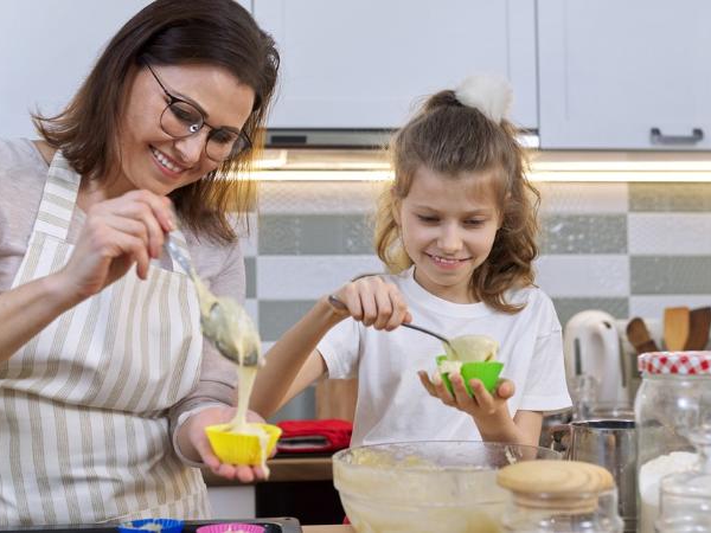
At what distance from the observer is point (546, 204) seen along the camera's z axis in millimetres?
2792

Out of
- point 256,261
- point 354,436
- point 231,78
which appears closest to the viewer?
point 231,78

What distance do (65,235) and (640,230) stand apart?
1866mm

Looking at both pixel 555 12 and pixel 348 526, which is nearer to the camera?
pixel 348 526

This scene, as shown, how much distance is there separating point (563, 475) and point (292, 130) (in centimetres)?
162

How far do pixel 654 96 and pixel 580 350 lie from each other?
647 mm

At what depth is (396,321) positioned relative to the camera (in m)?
1.27

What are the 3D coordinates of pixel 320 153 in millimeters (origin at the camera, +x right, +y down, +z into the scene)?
(-87, -281, 2504)

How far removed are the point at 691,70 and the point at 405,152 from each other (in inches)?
47.1

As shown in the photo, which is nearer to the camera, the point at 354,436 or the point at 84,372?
the point at 84,372

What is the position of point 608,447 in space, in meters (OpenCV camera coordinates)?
(0.26, 0.19, 1.04)

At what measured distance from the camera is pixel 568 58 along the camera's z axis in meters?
2.45

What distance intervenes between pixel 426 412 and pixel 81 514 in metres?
0.55

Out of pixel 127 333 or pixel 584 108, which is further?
pixel 584 108

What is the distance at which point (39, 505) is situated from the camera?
1.35 m

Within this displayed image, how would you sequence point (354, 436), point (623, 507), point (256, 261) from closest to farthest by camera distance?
point (623, 507)
point (354, 436)
point (256, 261)

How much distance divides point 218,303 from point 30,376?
1.36 ft

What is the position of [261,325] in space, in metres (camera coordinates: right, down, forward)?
(-0.25, 0.16, 2.68)

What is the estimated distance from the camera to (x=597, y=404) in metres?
2.43

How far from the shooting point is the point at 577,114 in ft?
8.02

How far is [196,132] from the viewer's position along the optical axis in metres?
1.33

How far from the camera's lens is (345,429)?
2164 millimetres

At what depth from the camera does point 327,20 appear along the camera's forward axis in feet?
7.83
